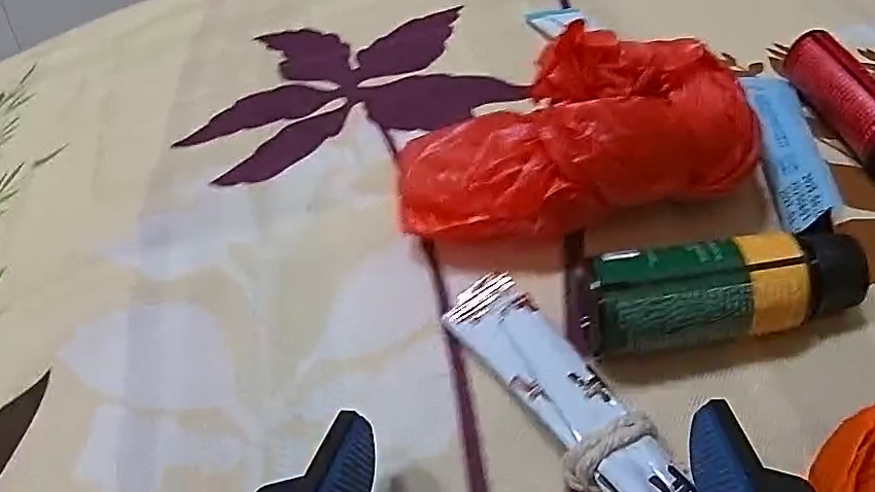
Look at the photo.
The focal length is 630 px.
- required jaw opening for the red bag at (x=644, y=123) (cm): 4.6
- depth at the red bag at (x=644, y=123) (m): 0.146
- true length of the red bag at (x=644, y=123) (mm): 92
